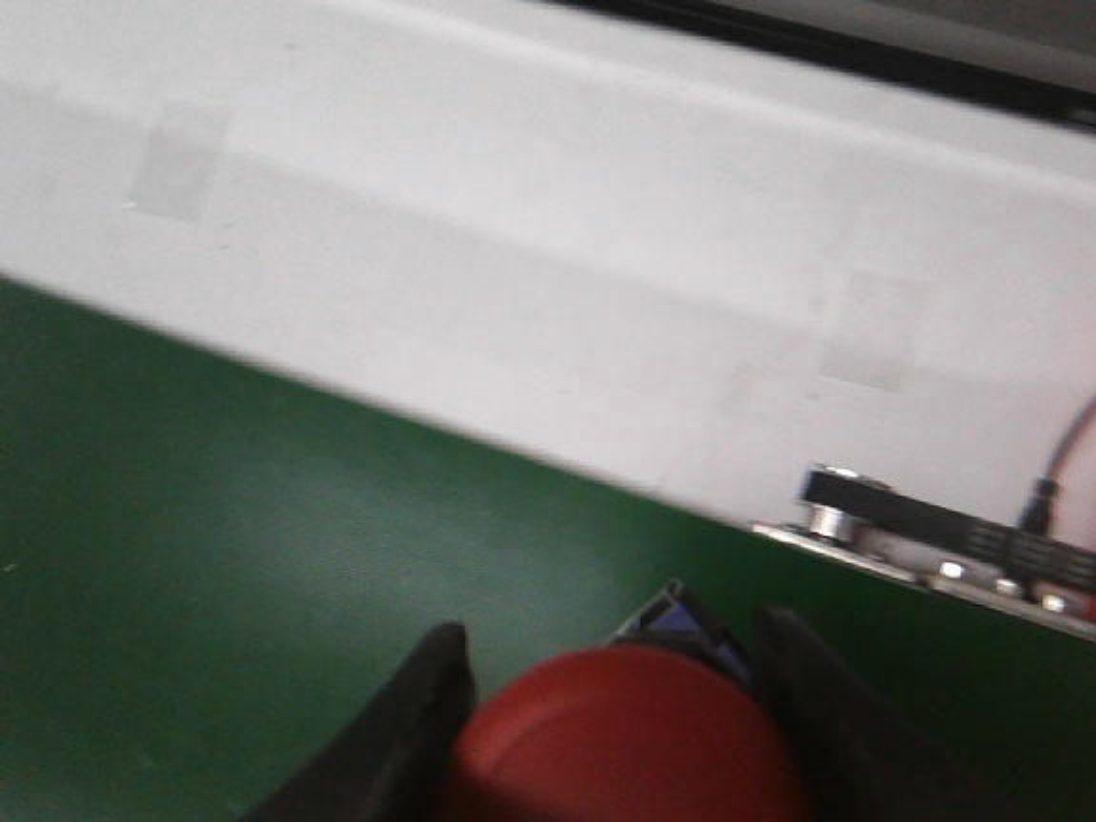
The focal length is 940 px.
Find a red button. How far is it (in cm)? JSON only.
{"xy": [631, 782], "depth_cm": 8.3}
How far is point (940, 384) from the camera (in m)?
0.328
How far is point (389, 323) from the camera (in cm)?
35.3
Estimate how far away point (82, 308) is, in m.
0.293
